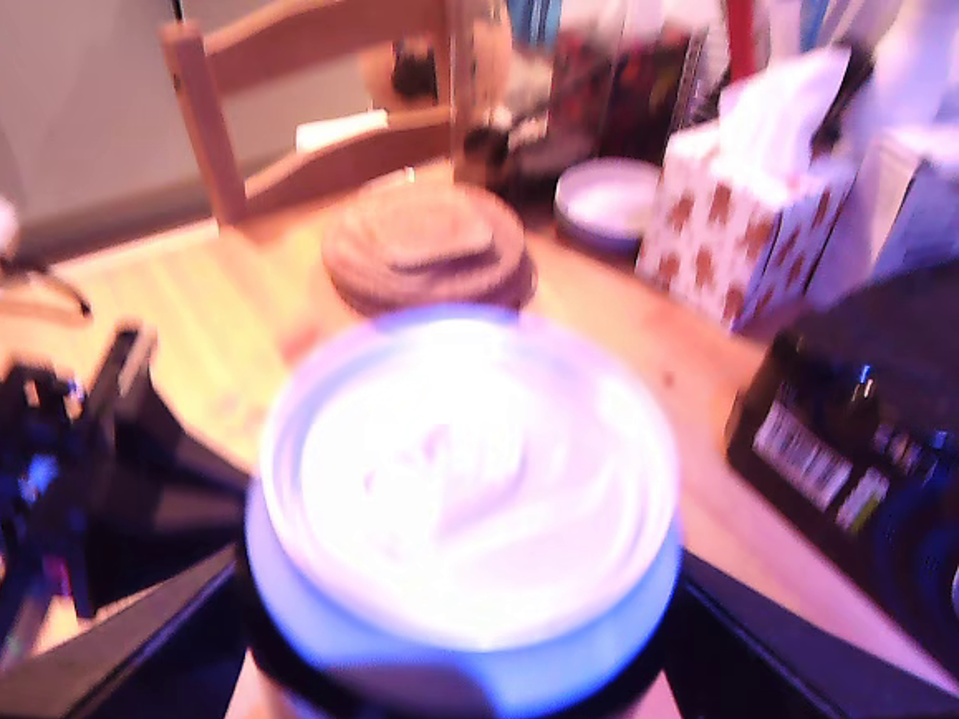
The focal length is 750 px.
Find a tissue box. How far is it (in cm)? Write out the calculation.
Position in the image: (736, 236)
Edge pixels: (655, 206), (820, 254)
Size in the image = √((820 - 655)² + (254 - 206)²) = 172 px
True size ≈ 13.9 cm
Distance from the camera = focal length × true size / size in the image = 750 × 13.9 / 172 = 60.6 cm
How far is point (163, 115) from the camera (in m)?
1.88
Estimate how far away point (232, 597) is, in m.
0.11
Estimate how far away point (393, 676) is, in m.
0.08
